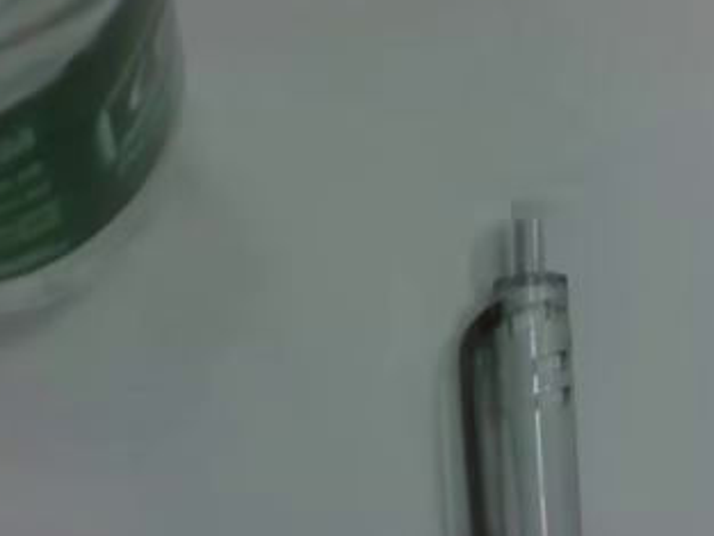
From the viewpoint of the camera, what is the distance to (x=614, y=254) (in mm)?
210

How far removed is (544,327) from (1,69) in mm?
103

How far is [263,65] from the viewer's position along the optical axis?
212 millimetres

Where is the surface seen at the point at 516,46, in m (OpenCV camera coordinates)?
(0.024, -0.034, 0.217)

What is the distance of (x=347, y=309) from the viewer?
0.20m

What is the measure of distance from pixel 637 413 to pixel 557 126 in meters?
0.04

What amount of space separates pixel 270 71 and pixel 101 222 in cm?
5.1

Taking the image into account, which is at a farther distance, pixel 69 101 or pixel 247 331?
pixel 247 331

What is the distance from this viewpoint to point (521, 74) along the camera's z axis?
0.22 meters

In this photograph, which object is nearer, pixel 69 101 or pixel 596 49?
pixel 69 101

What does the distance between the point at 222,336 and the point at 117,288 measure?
1.7 cm

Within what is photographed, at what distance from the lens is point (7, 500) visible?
193 millimetres

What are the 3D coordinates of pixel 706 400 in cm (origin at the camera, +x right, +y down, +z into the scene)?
(5.1, 1.9, 20.6)

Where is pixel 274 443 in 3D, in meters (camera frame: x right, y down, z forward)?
(-0.012, 0.025, 0.198)

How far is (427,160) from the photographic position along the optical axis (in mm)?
211

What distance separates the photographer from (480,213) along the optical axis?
210mm

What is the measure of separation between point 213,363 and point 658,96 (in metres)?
0.08

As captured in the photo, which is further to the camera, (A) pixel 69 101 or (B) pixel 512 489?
(B) pixel 512 489

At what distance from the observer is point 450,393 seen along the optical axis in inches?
7.98

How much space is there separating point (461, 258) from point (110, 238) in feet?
0.18

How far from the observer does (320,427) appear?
0.20 m
